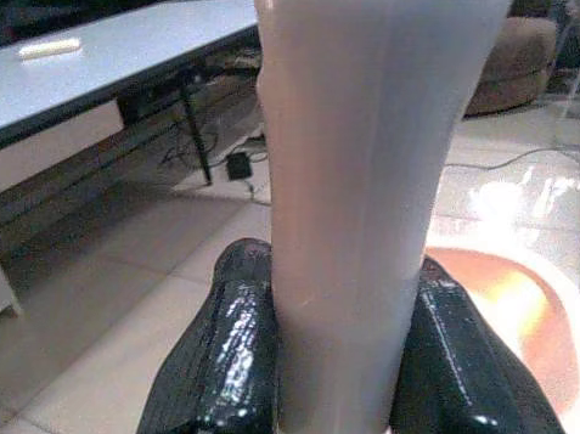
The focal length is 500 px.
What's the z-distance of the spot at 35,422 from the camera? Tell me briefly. About 100.4 centimetres.
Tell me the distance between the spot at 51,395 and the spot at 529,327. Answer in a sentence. That's roughly 99.7 centimetres.
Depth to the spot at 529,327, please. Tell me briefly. About 44.6 centimetres from the camera.
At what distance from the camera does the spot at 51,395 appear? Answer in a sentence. The camera is 105.9 centimetres from the spot at 51,395.
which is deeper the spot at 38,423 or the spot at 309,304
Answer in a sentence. The spot at 38,423 lies farther out.
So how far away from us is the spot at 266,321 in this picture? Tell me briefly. Roughly 6.6 centimetres from the viewpoint.
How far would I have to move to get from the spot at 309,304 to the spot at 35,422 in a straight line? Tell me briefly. Looks like 115.1 centimetres.
